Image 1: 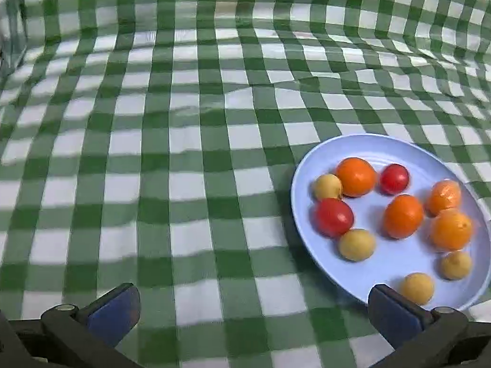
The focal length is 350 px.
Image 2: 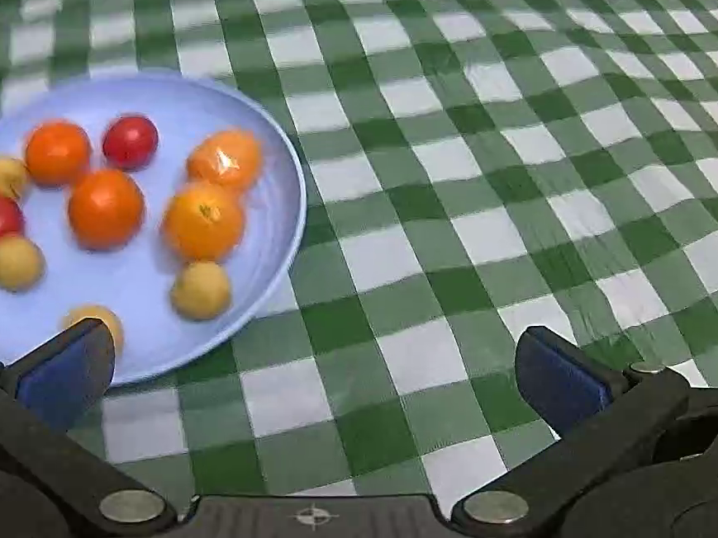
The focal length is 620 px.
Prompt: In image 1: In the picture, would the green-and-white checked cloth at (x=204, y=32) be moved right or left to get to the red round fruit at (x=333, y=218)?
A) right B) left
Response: A

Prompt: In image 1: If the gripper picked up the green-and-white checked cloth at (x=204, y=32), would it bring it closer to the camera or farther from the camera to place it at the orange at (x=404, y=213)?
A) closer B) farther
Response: A

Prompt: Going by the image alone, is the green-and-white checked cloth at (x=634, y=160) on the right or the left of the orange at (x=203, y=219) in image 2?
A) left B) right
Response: B

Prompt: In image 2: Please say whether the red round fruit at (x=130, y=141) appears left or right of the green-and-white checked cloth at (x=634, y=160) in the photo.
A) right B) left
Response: B

